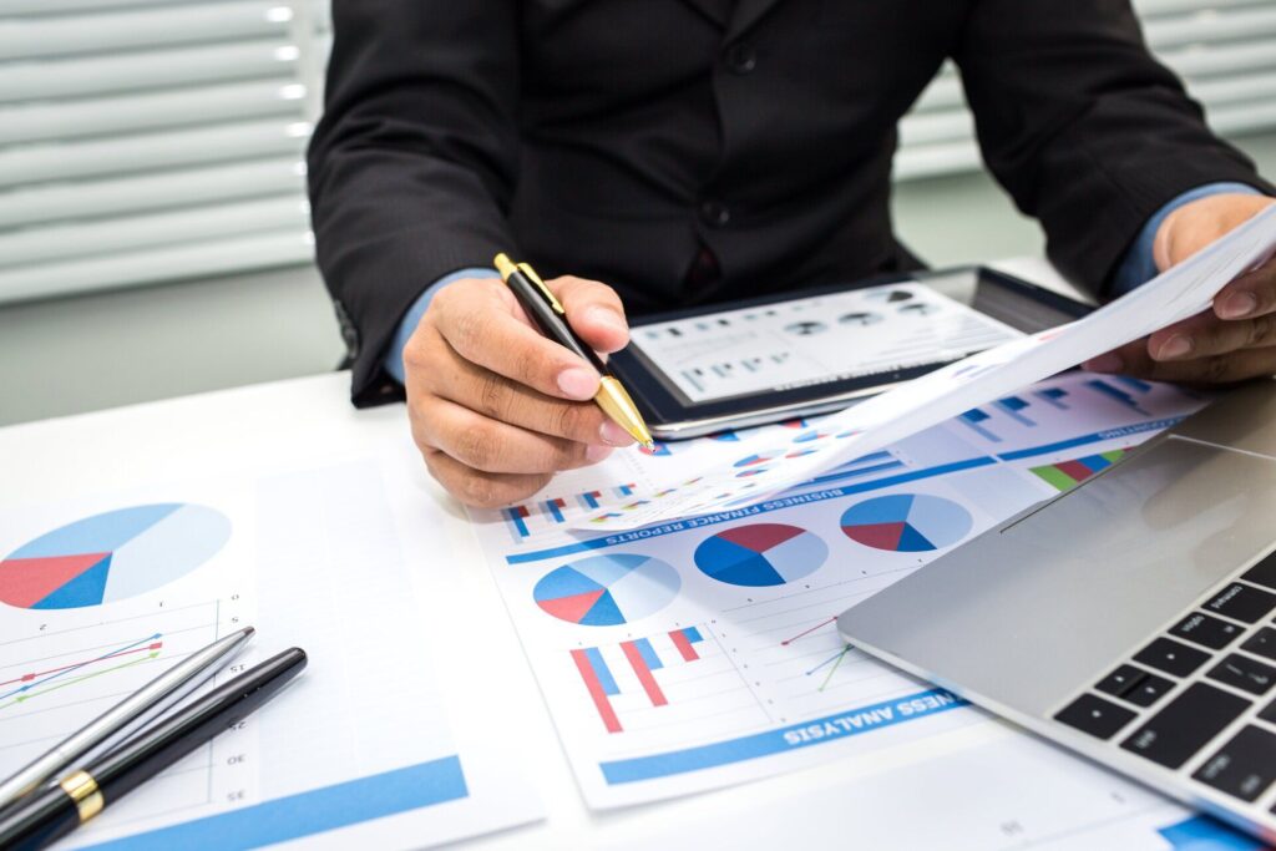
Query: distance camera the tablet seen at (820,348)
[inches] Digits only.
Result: 29.5
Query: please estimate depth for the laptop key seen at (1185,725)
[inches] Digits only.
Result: 19.1
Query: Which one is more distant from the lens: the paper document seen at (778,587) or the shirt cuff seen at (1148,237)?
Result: shirt cuff
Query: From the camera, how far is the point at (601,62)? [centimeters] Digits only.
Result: 85.8
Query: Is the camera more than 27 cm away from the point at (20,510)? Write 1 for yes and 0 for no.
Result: 1
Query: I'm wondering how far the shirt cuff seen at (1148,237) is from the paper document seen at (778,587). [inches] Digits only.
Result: 13.8
